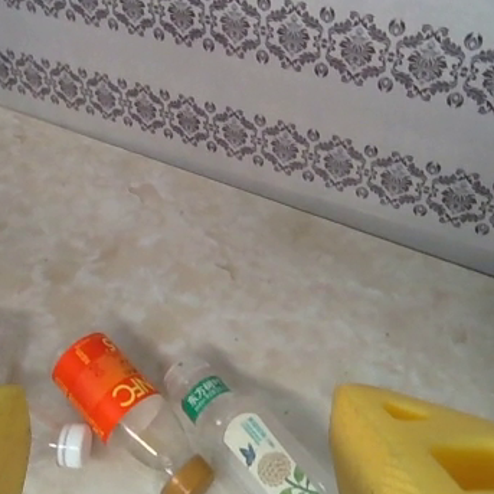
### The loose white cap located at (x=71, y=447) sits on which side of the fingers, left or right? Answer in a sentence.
Relative to the gripper, the loose white cap located at (x=71, y=447) is on the left.

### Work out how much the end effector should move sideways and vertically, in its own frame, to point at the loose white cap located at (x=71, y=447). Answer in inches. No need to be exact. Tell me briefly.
Move the gripper 3 in left and 11 in down.

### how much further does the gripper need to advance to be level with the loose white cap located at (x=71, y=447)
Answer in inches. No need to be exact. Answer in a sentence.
The loose white cap located at (x=71, y=447) lies ahead of the gripper tips, along the gripper axis, by 9 in.

